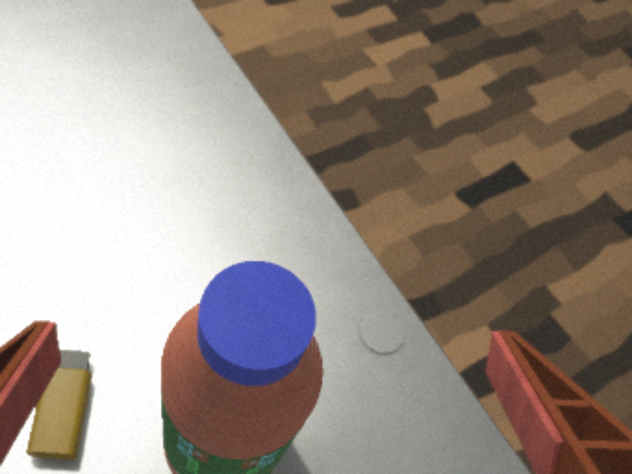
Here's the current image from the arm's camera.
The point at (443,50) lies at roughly 1.78 m from the camera.
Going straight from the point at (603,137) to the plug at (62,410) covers 1.72 m.
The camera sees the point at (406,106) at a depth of 1.65 m.
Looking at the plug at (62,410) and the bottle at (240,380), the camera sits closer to the bottle.
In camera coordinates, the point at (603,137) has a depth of 1.72 m.
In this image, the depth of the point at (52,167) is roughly 0.33 m.
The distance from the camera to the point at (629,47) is 1.94 m.
